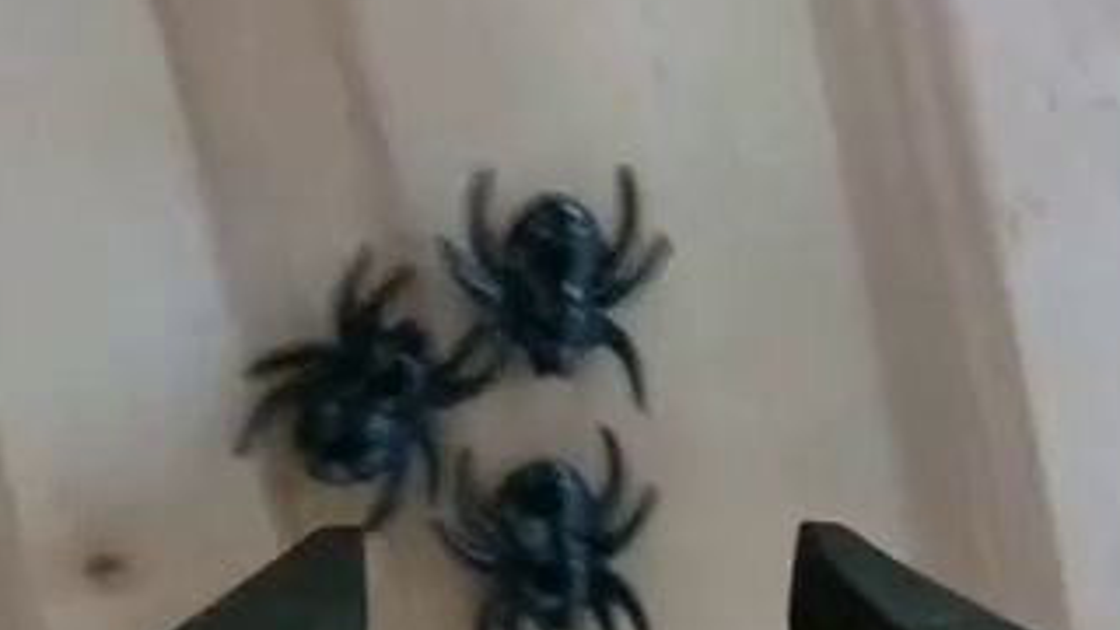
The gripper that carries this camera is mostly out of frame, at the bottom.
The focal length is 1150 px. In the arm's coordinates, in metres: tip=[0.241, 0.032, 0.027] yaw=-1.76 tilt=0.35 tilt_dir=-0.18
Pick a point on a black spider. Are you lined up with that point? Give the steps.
Black spider: pixel (544, 278)
Where the gripper would land: (577, 551)
Error right in the picture ~ -0.005 m
Error up in the picture ~ 0.035 m
Picture right, in the arm's axes = (cos(yaw), sin(yaw)) = (cos(-1.76), sin(-1.76)) = (-0.188, -0.982)
Picture up, in the arm's axes = (-sin(yaw), cos(yaw)) = (0.982, -0.188)
Move = error right * picture right + error up * picture up = -0.005 * (-0.188, -0.982) + 0.035 * (0.982, -0.188) = (0.035, -0.002) m
Target = tip + move = (0.241, 0.032) + (0.035, -0.002) = (0.276, 0.030) m
Length of the move = sqrt(0.035**2 + (-0.002)**2) = 0.035 m
Lined up (within 0.02 m)? 0.035 >= 0.02, so no
